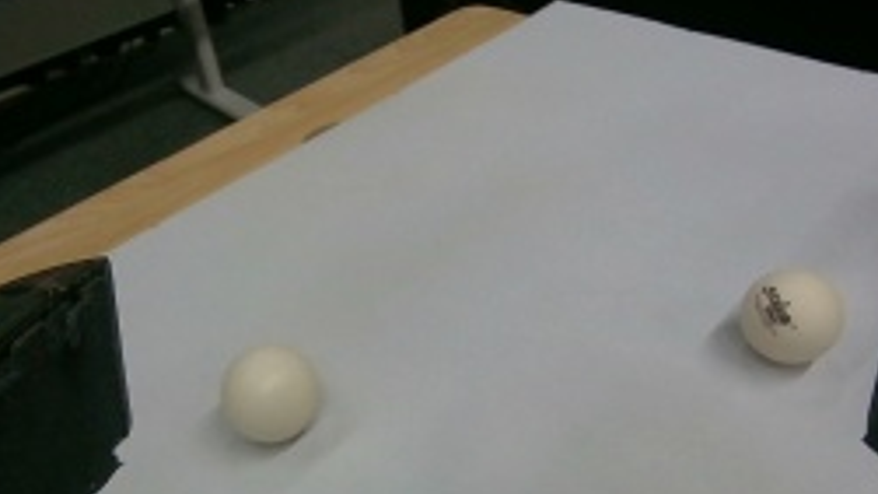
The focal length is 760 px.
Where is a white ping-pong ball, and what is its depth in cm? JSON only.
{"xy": [795, 303], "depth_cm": 30.3}
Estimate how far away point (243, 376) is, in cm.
29.9
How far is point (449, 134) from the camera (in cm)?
49.6
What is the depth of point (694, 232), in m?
0.40
